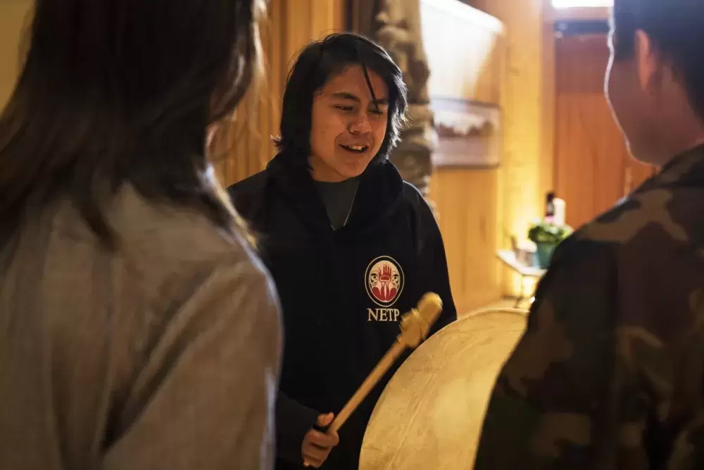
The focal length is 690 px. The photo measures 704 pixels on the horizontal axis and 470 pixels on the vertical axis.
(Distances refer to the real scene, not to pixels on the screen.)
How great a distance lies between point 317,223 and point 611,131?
3.60 m

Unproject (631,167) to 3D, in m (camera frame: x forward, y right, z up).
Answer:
(4.32, 1.76, 0.43)

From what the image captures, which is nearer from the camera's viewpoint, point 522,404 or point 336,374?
point 522,404

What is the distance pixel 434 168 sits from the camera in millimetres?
2729

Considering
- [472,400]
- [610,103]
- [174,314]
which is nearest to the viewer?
[174,314]

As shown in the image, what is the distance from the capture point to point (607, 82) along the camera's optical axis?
60 centimetres

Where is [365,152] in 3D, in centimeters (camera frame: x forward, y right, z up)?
(125, 2, 15)

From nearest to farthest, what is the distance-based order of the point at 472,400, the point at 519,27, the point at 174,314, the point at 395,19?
1. the point at 174,314
2. the point at 472,400
3. the point at 395,19
4. the point at 519,27

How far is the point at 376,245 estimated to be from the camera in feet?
4.06

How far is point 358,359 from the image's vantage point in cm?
118

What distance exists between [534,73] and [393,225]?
112 inches

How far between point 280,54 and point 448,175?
1175 mm

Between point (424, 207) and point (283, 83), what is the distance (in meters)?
0.83

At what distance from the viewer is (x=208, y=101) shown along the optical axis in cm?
57

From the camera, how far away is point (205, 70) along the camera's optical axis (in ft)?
1.81

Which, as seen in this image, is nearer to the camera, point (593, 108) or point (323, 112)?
point (323, 112)

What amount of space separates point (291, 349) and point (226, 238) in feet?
2.26

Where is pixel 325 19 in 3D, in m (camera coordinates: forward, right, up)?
(2.03, -0.08, 0.64)

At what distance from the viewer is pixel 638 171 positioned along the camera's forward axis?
14.2 ft

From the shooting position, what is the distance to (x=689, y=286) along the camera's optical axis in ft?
1.65

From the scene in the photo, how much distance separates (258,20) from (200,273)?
0.24 metres

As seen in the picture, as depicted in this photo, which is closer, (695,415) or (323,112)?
(695,415)

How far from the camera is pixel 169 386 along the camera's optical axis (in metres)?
0.49
